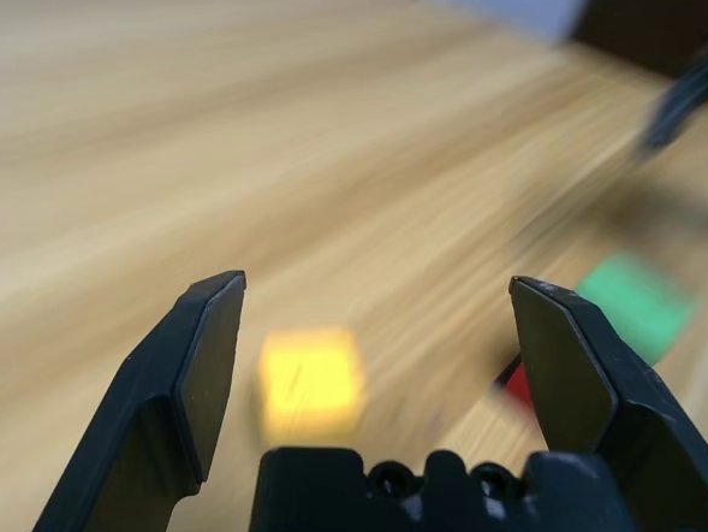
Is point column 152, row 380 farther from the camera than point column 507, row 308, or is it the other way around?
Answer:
point column 507, row 308
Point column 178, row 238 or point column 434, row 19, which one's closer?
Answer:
point column 178, row 238
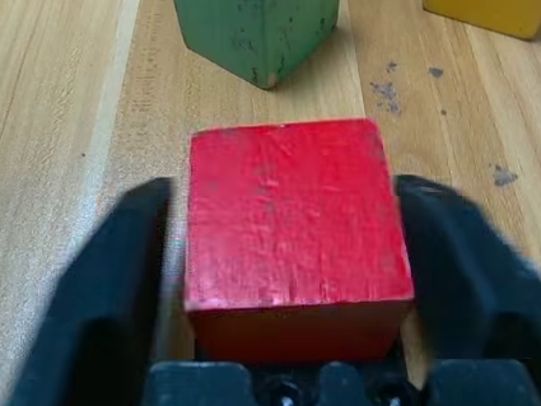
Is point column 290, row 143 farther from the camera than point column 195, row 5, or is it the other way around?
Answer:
point column 195, row 5
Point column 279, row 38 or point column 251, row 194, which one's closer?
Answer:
point column 251, row 194
